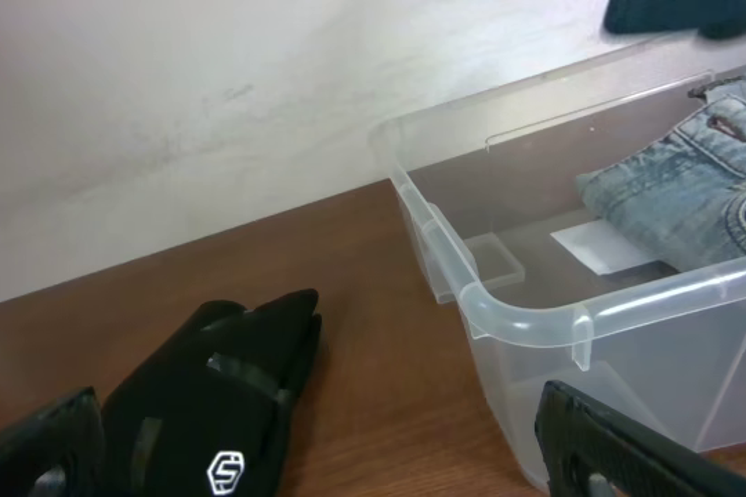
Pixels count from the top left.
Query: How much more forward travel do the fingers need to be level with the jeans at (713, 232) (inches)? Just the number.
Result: 6.7
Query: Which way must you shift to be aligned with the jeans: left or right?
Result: right
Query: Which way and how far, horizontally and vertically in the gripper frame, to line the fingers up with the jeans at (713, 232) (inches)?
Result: right 9.1; down 1.4
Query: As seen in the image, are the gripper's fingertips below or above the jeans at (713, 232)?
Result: below
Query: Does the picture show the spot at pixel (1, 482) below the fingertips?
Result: yes
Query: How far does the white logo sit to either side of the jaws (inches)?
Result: left 2.0
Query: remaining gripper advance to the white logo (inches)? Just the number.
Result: 3.9
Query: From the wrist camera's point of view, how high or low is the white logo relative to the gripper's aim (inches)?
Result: down 5.7
